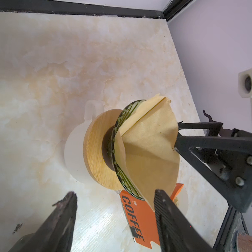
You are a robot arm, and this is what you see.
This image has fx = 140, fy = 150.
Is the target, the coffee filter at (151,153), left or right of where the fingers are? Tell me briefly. The coffee filter at (151,153)? right.
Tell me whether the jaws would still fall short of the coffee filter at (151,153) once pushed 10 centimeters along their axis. No
